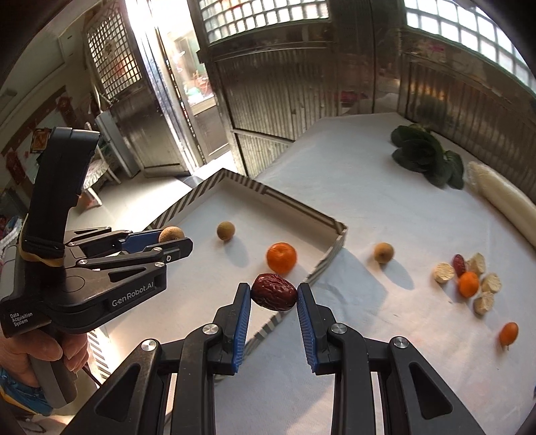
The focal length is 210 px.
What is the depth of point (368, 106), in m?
0.47
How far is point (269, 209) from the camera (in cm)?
29.3
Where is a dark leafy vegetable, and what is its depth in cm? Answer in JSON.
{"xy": [419, 153], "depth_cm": 29.7}
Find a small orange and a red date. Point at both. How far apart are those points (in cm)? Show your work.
Small orange: at (281, 257), depth ≈ 21.5 cm
Red date: at (272, 292), depth ≈ 11.3 cm
Difference in the image plane ≈ 1.5 cm
Depth difference = 21.5 - 11.3 = 10.2 cm
Total distance = √(difference in the image plane² + depth difference²) = √(1.5² + 10.2²) = 10.3 cm
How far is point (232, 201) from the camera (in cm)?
31.9
